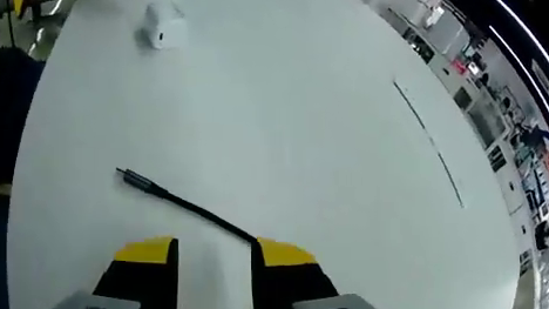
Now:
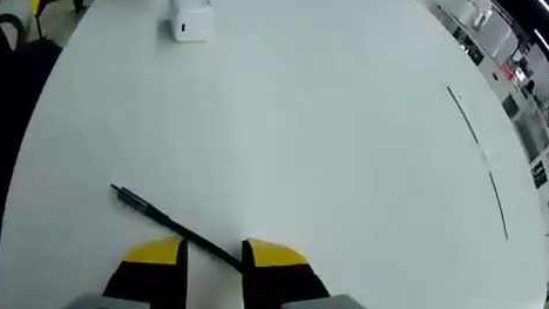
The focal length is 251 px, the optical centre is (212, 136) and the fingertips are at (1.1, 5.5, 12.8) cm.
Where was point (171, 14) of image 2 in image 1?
[150, 24]
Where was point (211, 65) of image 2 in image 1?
[186, 70]
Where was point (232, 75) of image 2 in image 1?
[206, 77]
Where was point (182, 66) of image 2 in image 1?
[160, 72]
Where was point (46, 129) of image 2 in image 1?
[41, 130]
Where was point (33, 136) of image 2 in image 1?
[29, 138]
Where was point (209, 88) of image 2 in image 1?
[187, 89]
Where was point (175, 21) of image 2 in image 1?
[153, 30]
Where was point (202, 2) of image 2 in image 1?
[176, 13]
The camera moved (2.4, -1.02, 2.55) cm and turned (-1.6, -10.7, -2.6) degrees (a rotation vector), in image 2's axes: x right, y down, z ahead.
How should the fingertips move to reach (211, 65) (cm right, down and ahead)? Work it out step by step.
Match in image 1: (186, 70)
Lens distortion: small
With the camera's turn undone = (186, 70) rotated by (1.6, 10.7, 2.6) degrees = (236, 62)
Parallax in x = 236 - 211 = 25 px
Pixels from centre = 236 - 212 = 24 px
Depth = (focal length · move right - pixels from centre · move ahead) / parallax = (251 · 2.4 - 24 · 2.55) / 25 = (602.4 - 61.2) / 25 = 541.2 / 25 = 21.6 cm
Right of the camera ≈ -0.1 cm
Down from the camera ≈ -6.3 cm
From the fingertips = (right, down, depth) - fingertips = (-0.1, -6.3, 21.6) - (1.1, 5.5, 12.8) = (-1.2, -11.8, 8.8) cm
Between the fingers? no
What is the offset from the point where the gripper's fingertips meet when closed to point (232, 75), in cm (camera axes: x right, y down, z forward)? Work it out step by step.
Match in image 1: (206, 77)
Lens distortion: small
With the camera's turn undone = (206, 77) rotated by (1.6, 10.7, 2.6) degrees = (256, 70)
Parallax in x = 256 - 232 = 24 px
Pixels from centre = 256 - 212 = 44 px
Depth = (focal length · move right - pixels from centre · move ahead) / parallax = (251 · 2.4 - 44 · 2.55) / 24 = (602.4 - 112.2) / 24 = 490.2 / 24 = 20.4 cm
Right of the camera = (x - centre x) · depth / focal length = (232 - 212) · 20.4 / 251 = 1.6 cm
Down from the camera = (y - centre y) · depth / focal length = (75 - 136) · 20.4 / 251 = -5.0 cm
From the fingertips = (right, down, depth) - fingertips = (1.6, -5.0, 20.4) - (1.1, 5.5, 12.8) = (0.5, -10.5, 7.6) cm
Between the fingers? no
